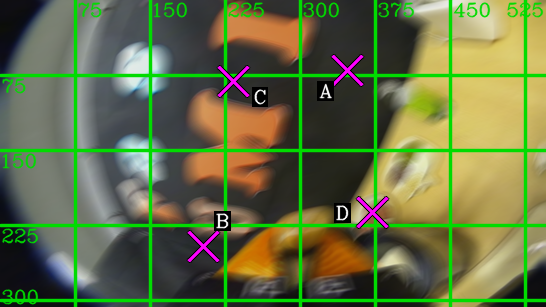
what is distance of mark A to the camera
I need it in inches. 22.5
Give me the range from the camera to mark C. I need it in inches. 23.8
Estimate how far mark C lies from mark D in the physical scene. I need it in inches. 27.8
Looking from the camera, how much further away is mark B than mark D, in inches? 17.0
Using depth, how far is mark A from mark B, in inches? 50.3
